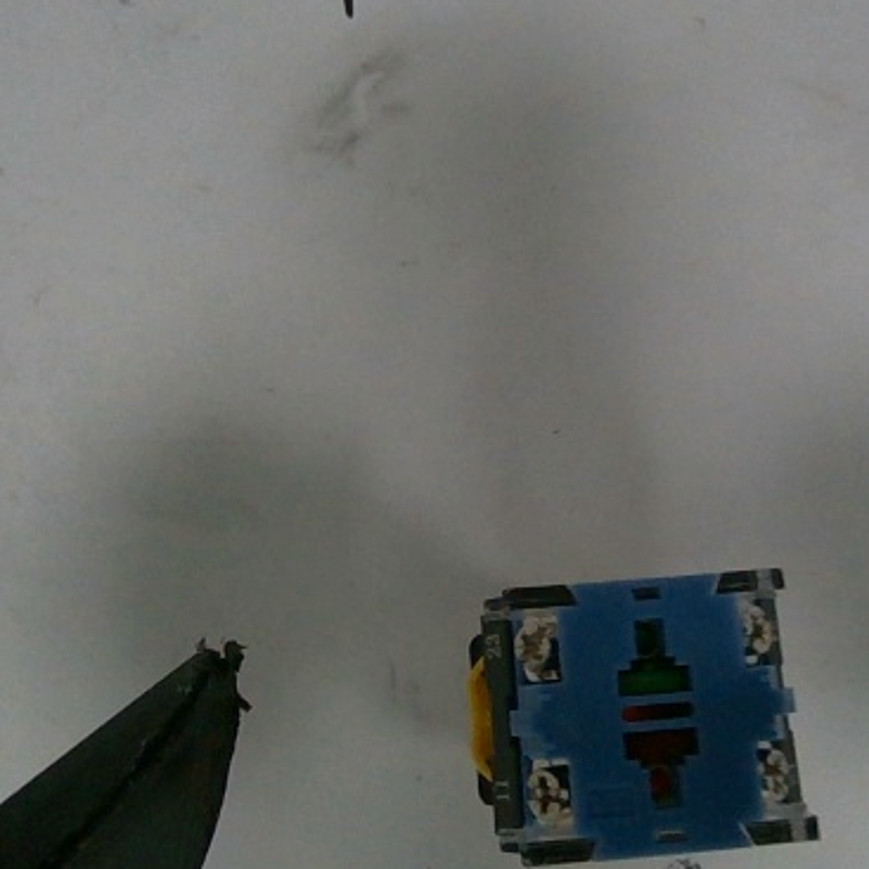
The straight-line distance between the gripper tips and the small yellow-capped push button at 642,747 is 1.0cm.
